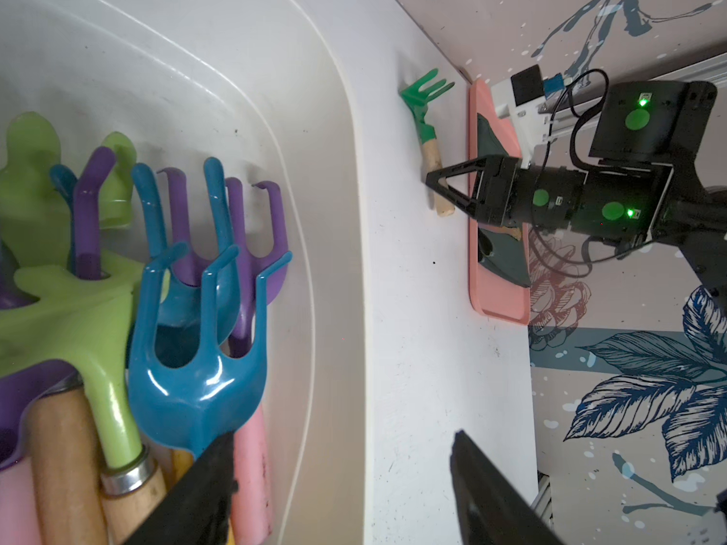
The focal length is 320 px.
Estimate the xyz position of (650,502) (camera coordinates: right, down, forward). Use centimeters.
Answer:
(52.8, 39.8, 64.8)

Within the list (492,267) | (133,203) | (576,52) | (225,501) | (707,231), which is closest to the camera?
(225,501)

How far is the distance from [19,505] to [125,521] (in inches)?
1.52

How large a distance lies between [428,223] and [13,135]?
0.36m

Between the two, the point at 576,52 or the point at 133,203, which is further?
the point at 576,52

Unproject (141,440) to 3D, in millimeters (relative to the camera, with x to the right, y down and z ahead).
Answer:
(-102, 72, 144)

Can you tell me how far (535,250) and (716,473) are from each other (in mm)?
452

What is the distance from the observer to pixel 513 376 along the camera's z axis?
61.6 centimetres

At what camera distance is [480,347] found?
509 millimetres

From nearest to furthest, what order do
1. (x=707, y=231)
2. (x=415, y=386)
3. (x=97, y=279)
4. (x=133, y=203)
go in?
(x=97, y=279) < (x=133, y=203) < (x=707, y=231) < (x=415, y=386)

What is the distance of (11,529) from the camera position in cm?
10.6

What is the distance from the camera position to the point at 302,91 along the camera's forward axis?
0.641 feet

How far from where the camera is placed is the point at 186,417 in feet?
0.47

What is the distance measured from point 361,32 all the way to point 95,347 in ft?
1.16

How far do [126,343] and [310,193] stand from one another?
0.13 metres

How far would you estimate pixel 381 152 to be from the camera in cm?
34.6

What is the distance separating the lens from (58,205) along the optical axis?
13.4 cm

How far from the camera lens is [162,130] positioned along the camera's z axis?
0.18m

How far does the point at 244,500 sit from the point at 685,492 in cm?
80.5

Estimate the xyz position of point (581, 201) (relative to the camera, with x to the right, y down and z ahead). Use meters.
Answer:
(0.194, -0.060, 0.302)

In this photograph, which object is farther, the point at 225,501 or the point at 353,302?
the point at 353,302

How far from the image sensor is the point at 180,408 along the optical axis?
143 millimetres

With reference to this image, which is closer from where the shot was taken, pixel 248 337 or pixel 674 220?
pixel 248 337
